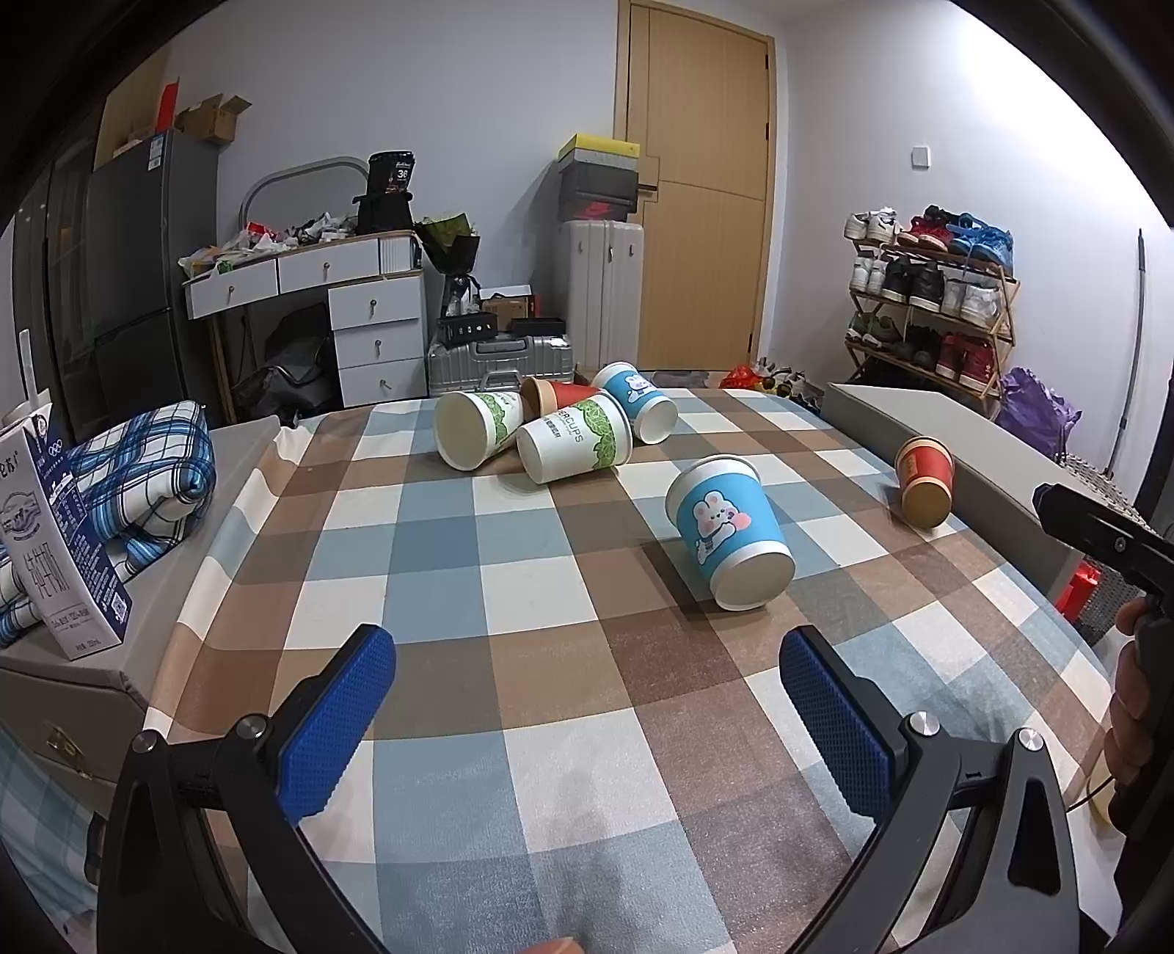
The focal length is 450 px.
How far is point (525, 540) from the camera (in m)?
0.319
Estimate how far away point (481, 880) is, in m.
0.125
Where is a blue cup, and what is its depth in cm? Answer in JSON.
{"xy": [728, 529], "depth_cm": 25.0}
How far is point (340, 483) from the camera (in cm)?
37.7
